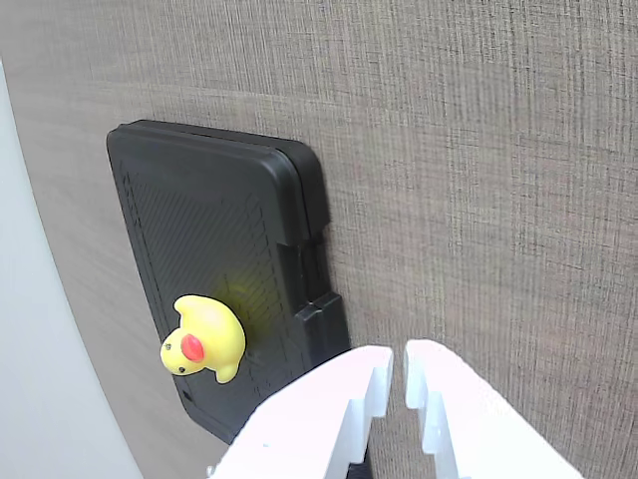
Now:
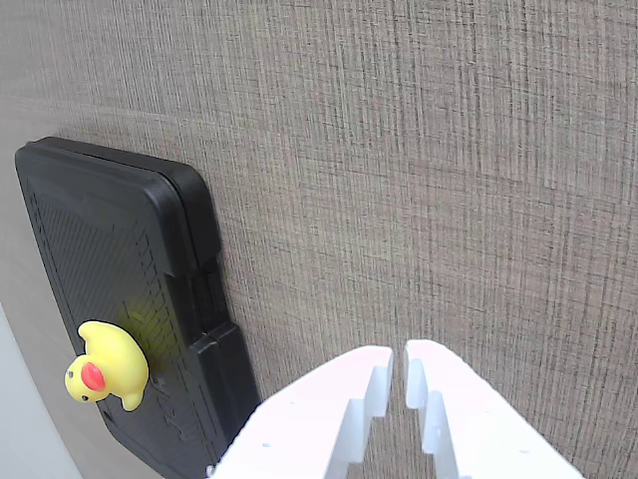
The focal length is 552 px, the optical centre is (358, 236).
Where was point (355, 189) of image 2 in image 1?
[470, 160]
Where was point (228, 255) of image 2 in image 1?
[336, 228]
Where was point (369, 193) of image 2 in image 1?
[483, 163]
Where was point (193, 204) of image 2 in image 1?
[308, 177]
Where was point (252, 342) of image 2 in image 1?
[352, 314]
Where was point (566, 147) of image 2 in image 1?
out of view
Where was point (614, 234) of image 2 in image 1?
out of view
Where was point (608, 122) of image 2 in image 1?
out of view
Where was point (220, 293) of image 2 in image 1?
[326, 265]
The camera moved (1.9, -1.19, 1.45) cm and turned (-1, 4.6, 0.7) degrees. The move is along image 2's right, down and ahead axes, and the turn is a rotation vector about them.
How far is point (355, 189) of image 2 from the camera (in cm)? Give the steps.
Match in image 1: (470, 160)
Lens distortion: small
Without the rotation = (470, 160) rotated by (1, -4.6, -0.7) degrees = (424, 150)
Disparity in x = 424 - 355 = 69 px
Pixels from centre = 424 - 358 = 66 px
Depth = (focal length * move right - pixels from centre * move ahead) / disparity = (552 * 1.9 - 66 * 1.45) / 69 = (1048.8 - 95.7) / 69 = 953.1 / 69 = 13.8 cm
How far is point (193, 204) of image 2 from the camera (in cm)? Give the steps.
Match in image 1: (308, 177)
Lens distortion: too large to triangulate
Estimated depth ≈ 15.7 cm
